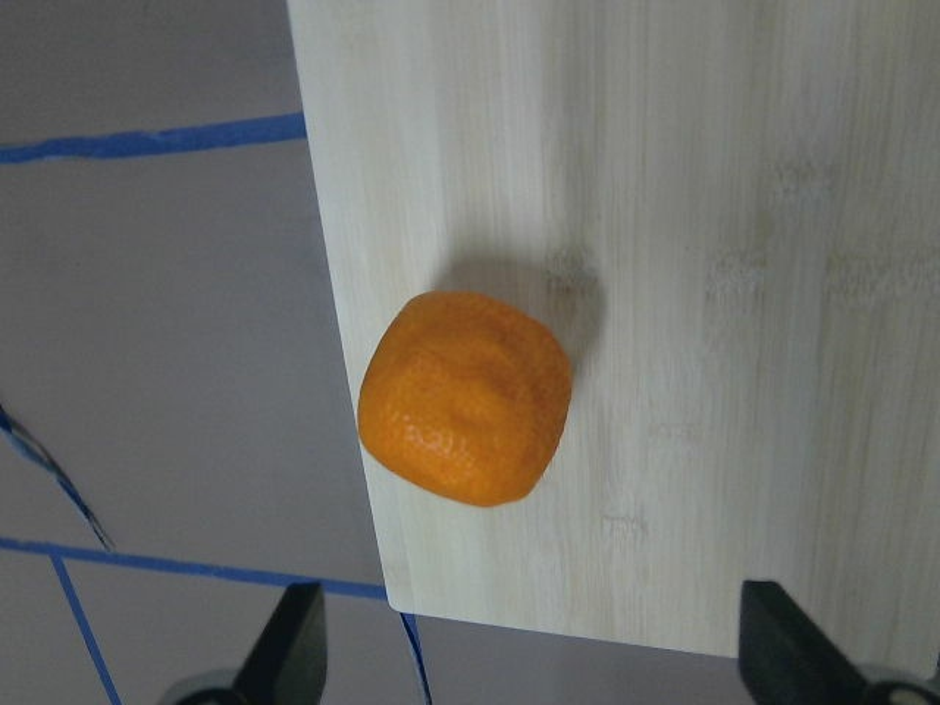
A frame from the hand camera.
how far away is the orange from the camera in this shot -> 21.1 cm.
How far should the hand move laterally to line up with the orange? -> 1.6 cm left.
